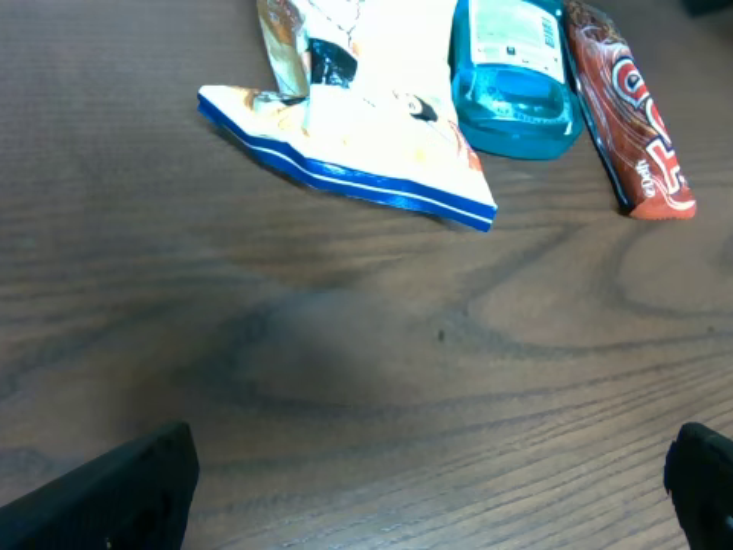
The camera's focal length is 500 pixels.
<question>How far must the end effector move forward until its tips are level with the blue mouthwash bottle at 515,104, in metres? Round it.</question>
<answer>0.21</answer>
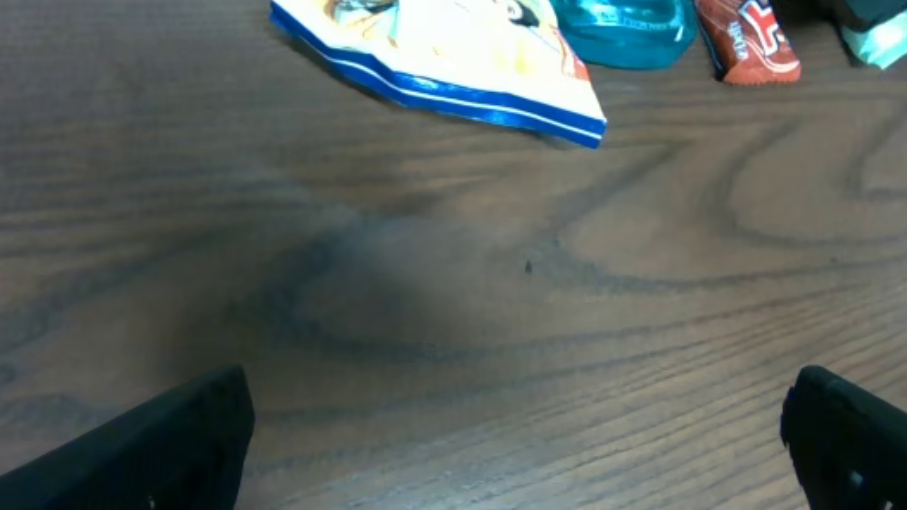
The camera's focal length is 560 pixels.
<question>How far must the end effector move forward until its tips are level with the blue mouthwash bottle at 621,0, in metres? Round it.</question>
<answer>0.22</answer>
